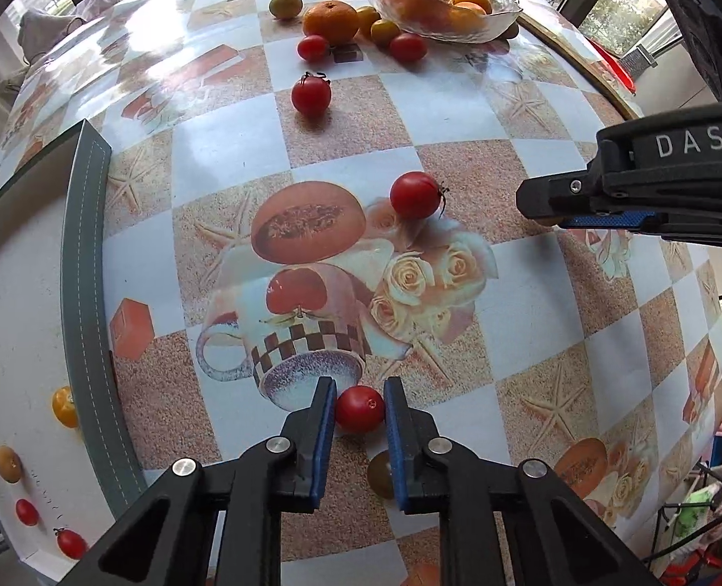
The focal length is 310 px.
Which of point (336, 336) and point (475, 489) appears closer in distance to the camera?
point (475, 489)

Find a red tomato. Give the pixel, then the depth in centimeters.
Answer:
(360,409), 10.8 centimeters

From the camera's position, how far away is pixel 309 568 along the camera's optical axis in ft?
0.351

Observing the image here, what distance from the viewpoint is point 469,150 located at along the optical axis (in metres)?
0.155

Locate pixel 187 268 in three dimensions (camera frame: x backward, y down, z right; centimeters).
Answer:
(-13.1, -1.2, -8.3)

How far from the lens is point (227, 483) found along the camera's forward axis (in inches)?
2.40

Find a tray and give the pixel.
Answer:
(88, 285)

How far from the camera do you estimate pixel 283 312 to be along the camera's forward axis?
0.131 meters

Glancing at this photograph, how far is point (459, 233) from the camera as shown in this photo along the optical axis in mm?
144

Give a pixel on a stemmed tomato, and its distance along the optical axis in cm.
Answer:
(414, 196), 12.7 cm

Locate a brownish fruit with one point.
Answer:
(380, 473)

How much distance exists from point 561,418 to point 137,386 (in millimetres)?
219

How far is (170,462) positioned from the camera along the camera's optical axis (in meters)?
0.113

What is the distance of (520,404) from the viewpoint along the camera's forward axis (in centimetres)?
13.1

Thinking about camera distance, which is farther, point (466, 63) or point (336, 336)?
point (466, 63)

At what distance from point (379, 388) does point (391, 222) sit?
7.6cm

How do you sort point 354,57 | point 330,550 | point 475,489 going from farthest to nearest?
point 354,57
point 330,550
point 475,489

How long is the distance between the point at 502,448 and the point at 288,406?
0.104 metres

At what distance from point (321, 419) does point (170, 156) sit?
16.2cm

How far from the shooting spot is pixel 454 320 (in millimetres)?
136

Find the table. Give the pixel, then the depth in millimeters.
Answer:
(533,305), 140 millimeters

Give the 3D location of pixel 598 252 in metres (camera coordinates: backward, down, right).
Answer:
(-0.151, -0.027, 0.148)
